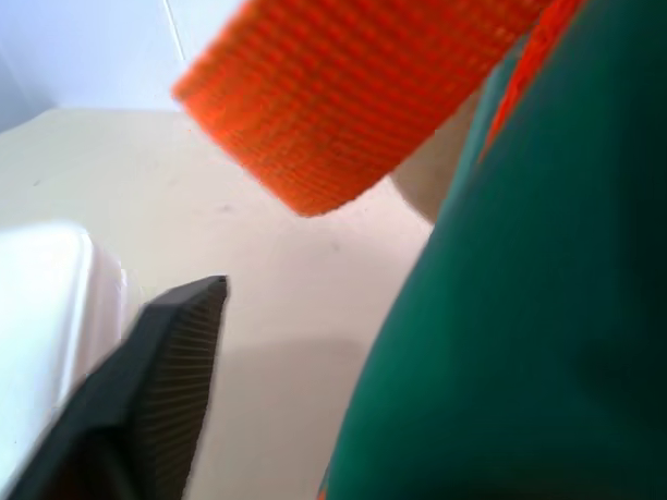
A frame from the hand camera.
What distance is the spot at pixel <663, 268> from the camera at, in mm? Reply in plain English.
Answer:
It's about 52 millimeters away.
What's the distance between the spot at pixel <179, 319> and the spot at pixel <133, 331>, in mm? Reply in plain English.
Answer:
Close to 7 millimeters.
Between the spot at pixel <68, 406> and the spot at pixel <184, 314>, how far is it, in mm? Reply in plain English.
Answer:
~22 millimeters
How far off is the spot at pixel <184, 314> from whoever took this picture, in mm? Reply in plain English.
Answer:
About 74 millimeters from the camera.
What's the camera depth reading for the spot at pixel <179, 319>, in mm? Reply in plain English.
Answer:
It's 72 millimeters away.
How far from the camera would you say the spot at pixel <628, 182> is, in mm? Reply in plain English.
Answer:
It's roughly 49 millimeters from the lens.
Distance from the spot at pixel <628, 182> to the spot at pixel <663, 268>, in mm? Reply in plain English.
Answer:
Around 12 millimeters, point to point.
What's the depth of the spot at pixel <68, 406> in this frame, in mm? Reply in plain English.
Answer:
The spot at pixel <68, 406> sits about 61 millimeters away.
